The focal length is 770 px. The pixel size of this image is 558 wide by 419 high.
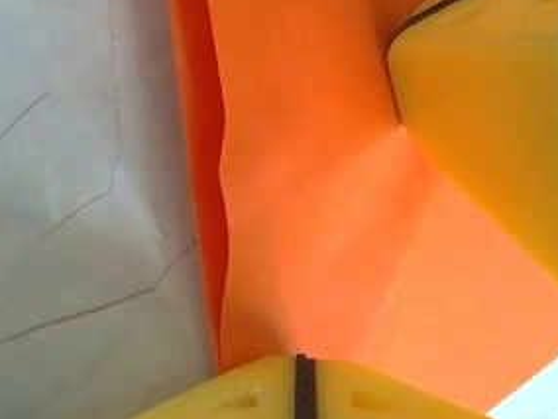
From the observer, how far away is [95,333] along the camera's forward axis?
81 millimetres

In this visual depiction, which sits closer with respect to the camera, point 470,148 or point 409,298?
point 470,148

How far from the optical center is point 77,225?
0.077m

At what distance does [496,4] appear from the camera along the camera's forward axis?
77 mm

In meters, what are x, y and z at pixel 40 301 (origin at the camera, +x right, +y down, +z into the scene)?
(-0.023, 0.009, 0.077)

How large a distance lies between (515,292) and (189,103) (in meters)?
0.067

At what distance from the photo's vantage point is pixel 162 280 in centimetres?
8.4

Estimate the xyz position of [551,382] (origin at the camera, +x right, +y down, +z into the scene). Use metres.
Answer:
(0.047, 0.029, 0.135)

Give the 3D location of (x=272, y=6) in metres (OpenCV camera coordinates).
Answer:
(-0.001, -0.022, 0.083)

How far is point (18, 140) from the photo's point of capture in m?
0.072

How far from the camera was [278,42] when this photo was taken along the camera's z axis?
85 millimetres

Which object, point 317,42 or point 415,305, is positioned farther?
point 415,305

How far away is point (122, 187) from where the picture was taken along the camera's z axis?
3.12 inches

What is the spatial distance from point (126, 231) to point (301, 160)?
0.022 metres

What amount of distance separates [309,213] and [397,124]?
1.7 cm

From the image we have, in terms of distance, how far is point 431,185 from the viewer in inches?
4.12

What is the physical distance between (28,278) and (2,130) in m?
0.015

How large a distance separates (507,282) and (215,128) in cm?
6.0

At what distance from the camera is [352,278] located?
3.96 inches

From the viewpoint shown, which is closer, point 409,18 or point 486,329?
point 409,18

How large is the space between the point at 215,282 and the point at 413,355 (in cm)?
3.7
